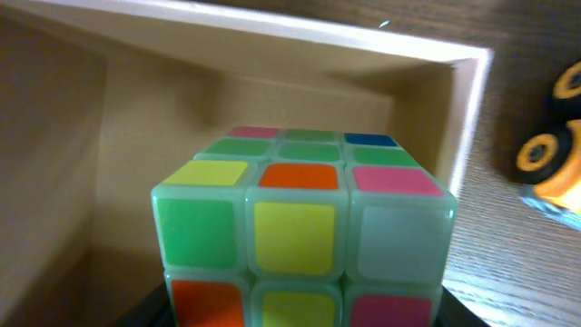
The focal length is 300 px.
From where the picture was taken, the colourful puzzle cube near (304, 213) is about 5.3 centimetres away.
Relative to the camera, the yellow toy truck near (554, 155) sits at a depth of 14.8 centimetres.
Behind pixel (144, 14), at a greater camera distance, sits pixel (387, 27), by 8.7 centimetres.
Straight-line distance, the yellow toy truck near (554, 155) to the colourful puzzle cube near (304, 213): 16.3 centimetres.
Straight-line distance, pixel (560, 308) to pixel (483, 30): 17.9 centimetres.
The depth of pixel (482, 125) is 17.7 centimetres.
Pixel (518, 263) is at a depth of 18.4 centimetres.
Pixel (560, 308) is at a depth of 18.4 centimetres.
